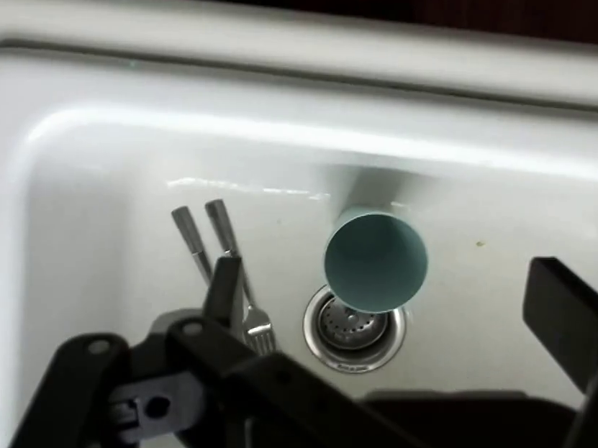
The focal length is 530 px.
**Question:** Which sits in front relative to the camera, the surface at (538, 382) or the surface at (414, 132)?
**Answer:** the surface at (414, 132)

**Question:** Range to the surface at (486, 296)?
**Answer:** ~0.583 meters

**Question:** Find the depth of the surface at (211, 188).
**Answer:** ~0.563 meters

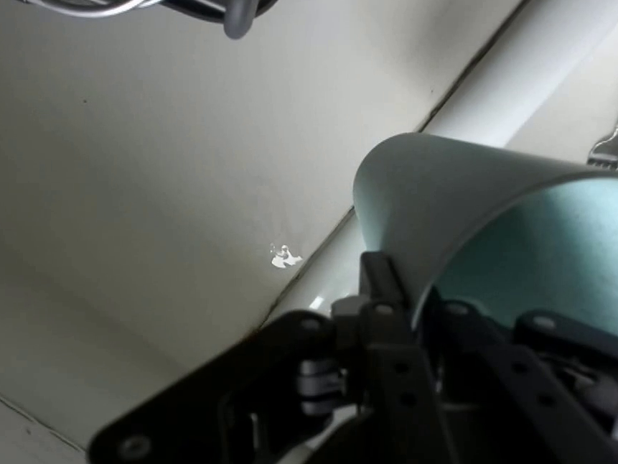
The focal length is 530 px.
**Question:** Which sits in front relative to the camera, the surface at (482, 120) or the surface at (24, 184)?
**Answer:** the surface at (482, 120)

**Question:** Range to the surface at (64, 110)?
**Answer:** ~0.343 meters

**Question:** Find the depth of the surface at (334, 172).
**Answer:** ~0.339 meters

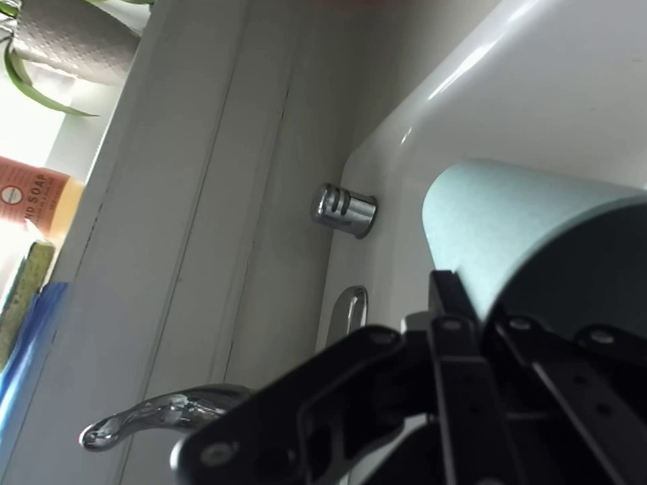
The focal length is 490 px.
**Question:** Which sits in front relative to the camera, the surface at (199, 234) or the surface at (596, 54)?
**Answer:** the surface at (596, 54)

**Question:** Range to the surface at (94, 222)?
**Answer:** ~0.520 meters

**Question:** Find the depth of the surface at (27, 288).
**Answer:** ~0.479 meters

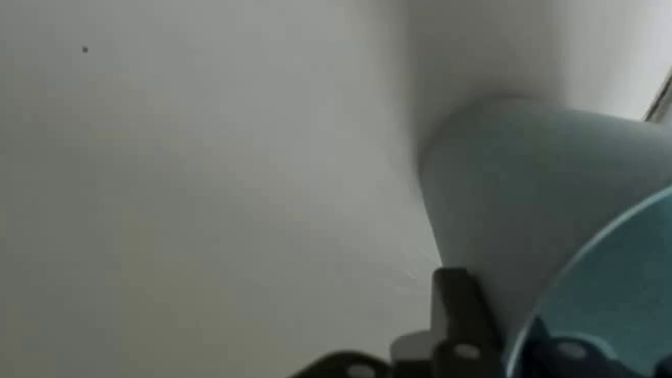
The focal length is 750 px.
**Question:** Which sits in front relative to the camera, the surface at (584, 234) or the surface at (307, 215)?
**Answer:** the surface at (584, 234)

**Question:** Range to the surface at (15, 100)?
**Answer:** ~0.247 meters

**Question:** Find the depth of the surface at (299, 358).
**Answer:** ~0.279 meters

